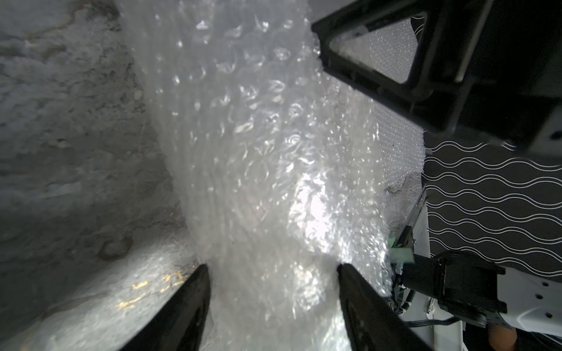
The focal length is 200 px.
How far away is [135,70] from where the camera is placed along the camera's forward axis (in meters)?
0.10

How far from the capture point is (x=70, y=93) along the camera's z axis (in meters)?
0.09

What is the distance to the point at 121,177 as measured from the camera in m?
0.10

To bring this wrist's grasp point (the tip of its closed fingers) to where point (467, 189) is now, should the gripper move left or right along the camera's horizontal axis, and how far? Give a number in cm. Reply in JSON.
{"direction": "right", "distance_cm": 52.4}

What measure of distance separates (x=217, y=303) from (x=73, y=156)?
10.1cm

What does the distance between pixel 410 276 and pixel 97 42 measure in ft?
1.67

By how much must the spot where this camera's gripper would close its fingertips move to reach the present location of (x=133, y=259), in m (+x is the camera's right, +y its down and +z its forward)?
(-0.077, -0.004, 0.010)

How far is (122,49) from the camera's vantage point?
10.0 centimetres

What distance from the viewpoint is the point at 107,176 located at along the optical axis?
98 mm

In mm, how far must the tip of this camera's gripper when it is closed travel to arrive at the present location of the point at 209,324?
75

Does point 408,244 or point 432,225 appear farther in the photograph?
point 432,225

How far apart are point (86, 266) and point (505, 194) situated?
2.537 feet

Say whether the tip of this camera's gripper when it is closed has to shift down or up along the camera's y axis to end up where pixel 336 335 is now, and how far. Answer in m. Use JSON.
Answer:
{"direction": "down", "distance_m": 0.042}

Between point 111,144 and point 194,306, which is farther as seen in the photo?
point 111,144

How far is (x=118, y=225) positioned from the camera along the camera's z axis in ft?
0.33

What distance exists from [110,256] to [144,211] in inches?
0.95

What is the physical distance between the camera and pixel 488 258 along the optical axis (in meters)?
0.55

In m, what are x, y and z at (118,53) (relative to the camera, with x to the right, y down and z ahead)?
(-0.080, -0.054, 0.099)

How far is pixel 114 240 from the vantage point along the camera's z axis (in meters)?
0.10

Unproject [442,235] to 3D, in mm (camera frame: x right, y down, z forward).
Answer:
(513, 198, 608)

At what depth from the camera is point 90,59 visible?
0.305 ft

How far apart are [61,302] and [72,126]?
7.4 centimetres

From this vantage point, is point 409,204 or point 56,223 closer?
point 56,223

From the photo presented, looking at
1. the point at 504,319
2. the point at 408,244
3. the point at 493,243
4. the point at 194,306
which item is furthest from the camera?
the point at 493,243

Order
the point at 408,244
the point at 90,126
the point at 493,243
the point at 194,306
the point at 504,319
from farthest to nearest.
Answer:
1. the point at 493,243
2. the point at 408,244
3. the point at 504,319
4. the point at 90,126
5. the point at 194,306

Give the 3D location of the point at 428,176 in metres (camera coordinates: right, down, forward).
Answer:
(0.457, 0.027, 0.594)

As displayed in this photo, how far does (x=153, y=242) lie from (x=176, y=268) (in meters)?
0.02
